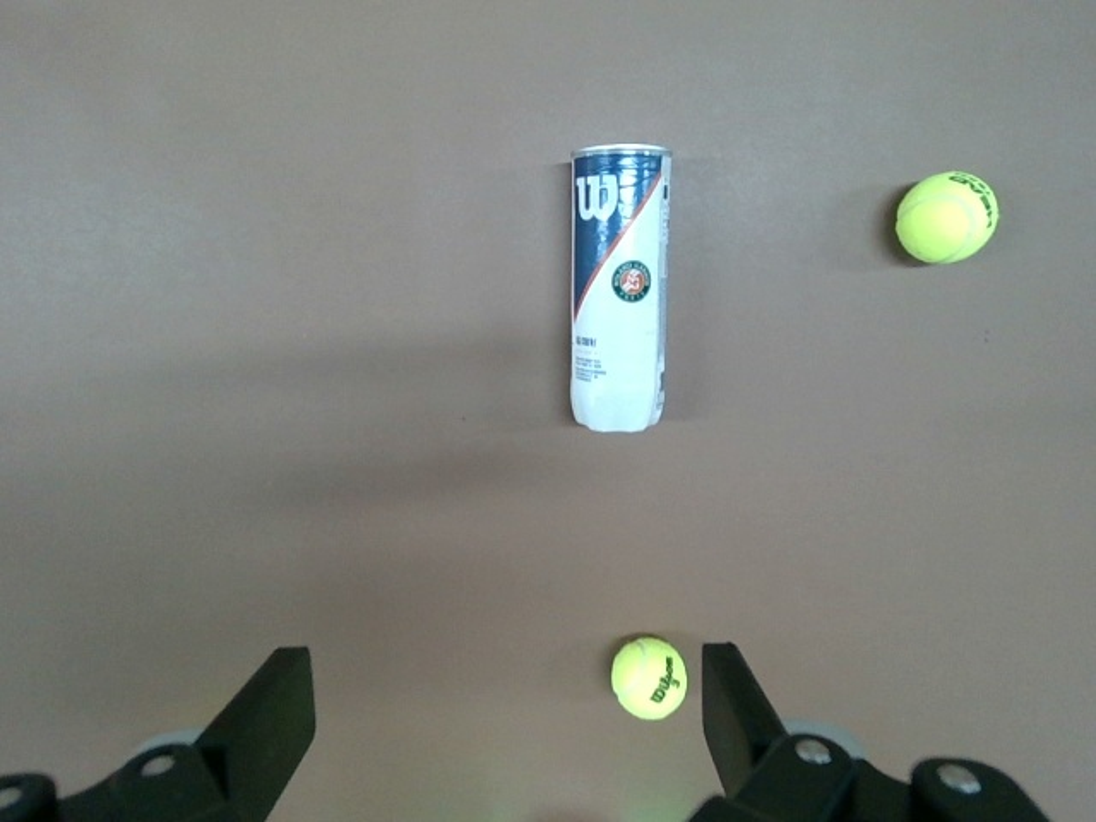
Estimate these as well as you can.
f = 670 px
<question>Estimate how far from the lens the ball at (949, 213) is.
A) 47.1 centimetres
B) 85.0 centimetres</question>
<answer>A) 47.1 centimetres</answer>
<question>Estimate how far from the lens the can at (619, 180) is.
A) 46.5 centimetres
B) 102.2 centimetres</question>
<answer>A) 46.5 centimetres</answer>
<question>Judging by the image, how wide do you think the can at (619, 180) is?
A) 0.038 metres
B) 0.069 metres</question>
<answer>B) 0.069 metres</answer>
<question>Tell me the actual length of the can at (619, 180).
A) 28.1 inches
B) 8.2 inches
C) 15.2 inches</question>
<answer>B) 8.2 inches</answer>
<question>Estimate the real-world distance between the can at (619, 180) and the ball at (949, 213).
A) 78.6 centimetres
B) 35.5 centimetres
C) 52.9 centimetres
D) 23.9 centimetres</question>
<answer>D) 23.9 centimetres</answer>
